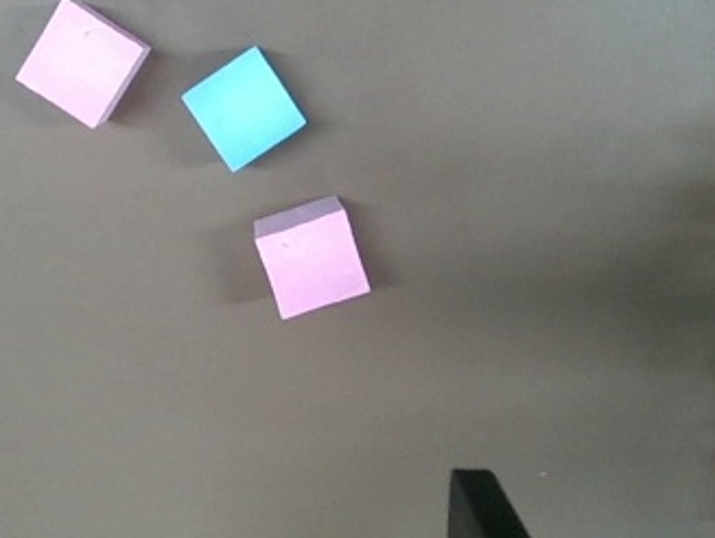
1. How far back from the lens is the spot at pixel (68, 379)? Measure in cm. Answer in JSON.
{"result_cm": 63.3}
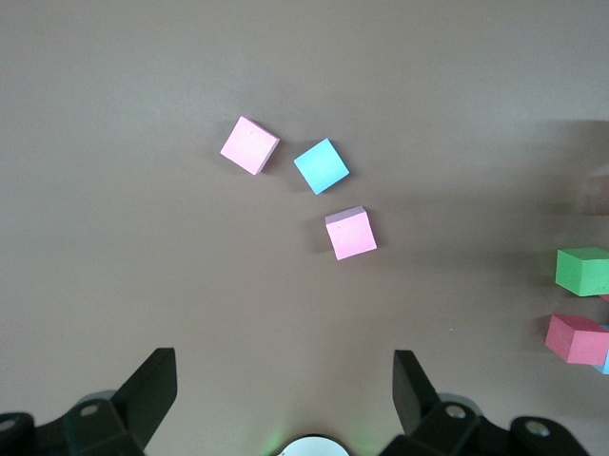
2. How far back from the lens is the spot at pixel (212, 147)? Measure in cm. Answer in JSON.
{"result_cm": 59.2}
